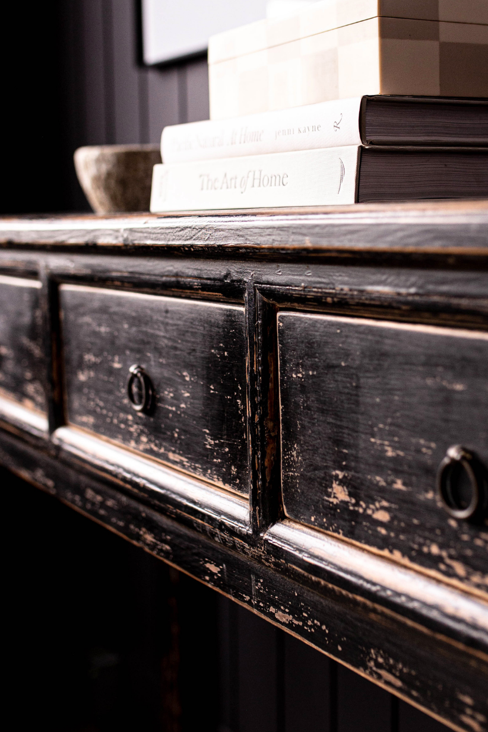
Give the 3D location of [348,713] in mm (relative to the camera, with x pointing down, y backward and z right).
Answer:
(473, -1248, 144)

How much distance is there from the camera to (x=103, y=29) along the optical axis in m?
1.73

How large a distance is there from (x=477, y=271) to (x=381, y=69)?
0.83ft

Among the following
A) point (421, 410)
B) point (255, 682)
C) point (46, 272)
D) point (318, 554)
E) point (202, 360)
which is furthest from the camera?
point (255, 682)

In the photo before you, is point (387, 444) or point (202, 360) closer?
point (387, 444)

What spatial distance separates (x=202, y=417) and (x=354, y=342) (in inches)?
8.4

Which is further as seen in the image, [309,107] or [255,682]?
[255,682]

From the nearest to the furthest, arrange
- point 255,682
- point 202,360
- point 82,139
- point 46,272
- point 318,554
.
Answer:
point 318,554 < point 202,360 < point 46,272 < point 255,682 < point 82,139

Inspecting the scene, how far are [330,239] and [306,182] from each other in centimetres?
14

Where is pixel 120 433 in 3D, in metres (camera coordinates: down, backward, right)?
(0.06, -0.84, -0.11)

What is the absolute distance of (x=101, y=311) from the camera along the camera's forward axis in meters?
0.85

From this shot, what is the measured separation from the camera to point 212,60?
784 millimetres

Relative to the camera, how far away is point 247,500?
0.66 meters

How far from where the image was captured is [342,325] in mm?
527

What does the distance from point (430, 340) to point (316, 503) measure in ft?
0.54

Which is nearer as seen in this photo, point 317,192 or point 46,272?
point 317,192

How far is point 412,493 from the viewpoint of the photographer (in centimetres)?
49

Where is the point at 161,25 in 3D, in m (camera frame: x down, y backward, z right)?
(-0.59, -1.51, -0.15)

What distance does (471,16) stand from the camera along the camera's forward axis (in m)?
0.65

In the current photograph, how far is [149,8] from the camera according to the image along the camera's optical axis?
1.54 metres

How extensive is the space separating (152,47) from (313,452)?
1165 millimetres

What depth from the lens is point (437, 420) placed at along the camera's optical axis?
0.47 meters
